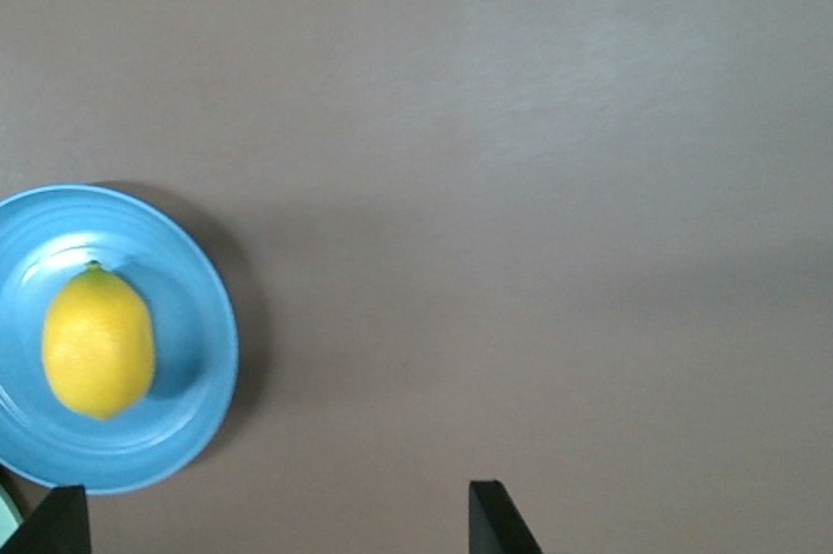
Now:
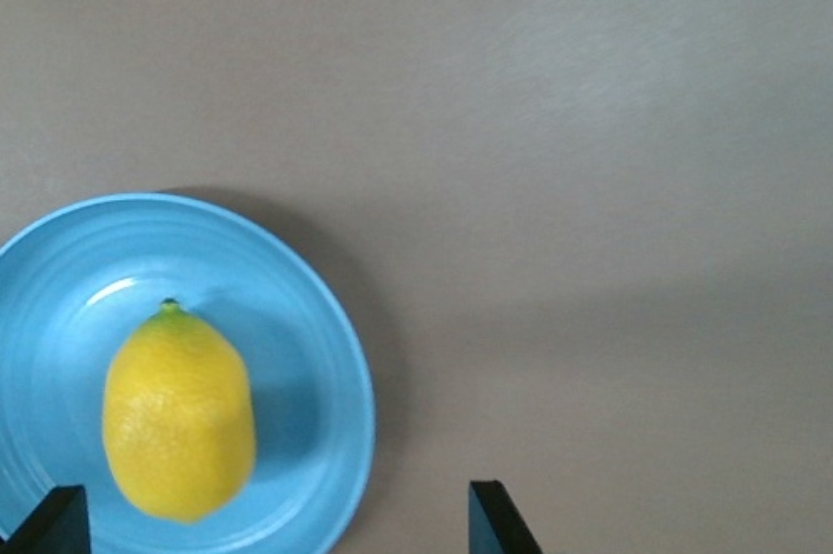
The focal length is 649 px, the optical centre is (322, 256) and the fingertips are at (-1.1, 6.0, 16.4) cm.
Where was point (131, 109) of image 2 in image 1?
[71, 123]
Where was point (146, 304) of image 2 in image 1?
[79, 265]
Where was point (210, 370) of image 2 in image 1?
[117, 309]
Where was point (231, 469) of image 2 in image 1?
[132, 379]
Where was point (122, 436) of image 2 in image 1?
[55, 353]
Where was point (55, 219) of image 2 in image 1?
[11, 202]
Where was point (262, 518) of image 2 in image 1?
[161, 423]
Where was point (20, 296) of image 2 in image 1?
out of view
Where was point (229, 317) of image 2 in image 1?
[140, 277]
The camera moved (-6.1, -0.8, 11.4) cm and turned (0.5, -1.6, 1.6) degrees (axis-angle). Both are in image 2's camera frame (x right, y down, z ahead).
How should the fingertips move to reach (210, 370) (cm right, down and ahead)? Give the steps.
Same point in image 1: (117, 309)
Lens distortion: small
Corrected for the turn = (117, 309) rotated by (-0.5, 1.6, -1.6) degrees = (138, 320)
Shift in x = 138 − 210 = -72 px
Pixels from centre = 138 − 322 = -184 px
Depth = (focal length × move right − pixels from centre × move ahead) ÷ shift = (649 × (-6.1) − (-184) × 11.4) ÷ (-72) = (-3958.9 − (-2097.6)) ÷ (-72) = -1861.3 ÷ (-72) = 25.9 cm
Right of the camera = (x − centre x) × depth ÷ focal length = (210 − 322) × 25.9 ÷ 649 = -4.5 cm
Down from the camera = (y − centre y) × depth ÷ focal length = (370 − 256) × 25.9 ÷ 649 = 4.5 cm
From the fingertips = (right, down, depth) − fingertips = (-4.5, 4.5, 25.9) − (-1.1, 6.0, 16.4) = (-3.4, -1.5, 9.5) cm
Is that point where the fingertips would close? no
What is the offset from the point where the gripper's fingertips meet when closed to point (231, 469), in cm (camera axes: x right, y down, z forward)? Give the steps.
Same point in image 1: (132, 379)
Lens distortion: small
Corrected for the turn = (132, 379) rotated by (-0.5, 1.6, -1.6) degrees = (155, 389)
Shift in y = 389 − 469 = -80 px
Pixels from centre = 389 − 256 = 133 px
Depth = (focal length × move down − pixels from centre × move ahead) ÷ shift = (649 × (-0.8) − 133 × 11.4) ÷ (-80) = (-519.2 − 1516.2) ÷ (-80) = -2035.4 ÷ (-80) = 25.4 cm
Right of the camera = (x − centre x) × depth ÷ focal length = (231 − 322) × 25.4 ÷ 649 = -3.6 cm
Down from the camera = (y − centre y) × depth ÷ focal length = (469 − 256) × 25.4 ÷ 649 = 8.3 cm
From the fingertips = (right, down, depth) − fingertips = (-3.6, 8.3, 25.4) − (-1.1, 6.0, 16.4) = (-2.5, 2.3, 9.0) cm
Is that point where the fingertips would close? no
